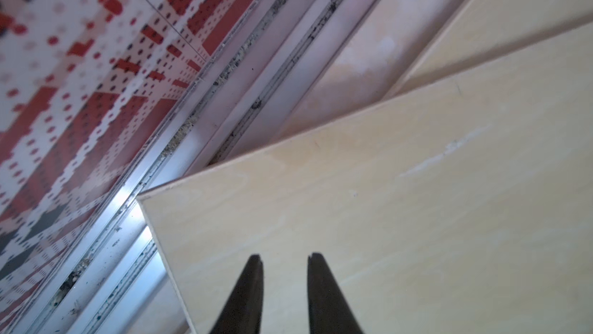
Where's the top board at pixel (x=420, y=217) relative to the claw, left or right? right
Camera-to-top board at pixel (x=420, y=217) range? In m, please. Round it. 0.20
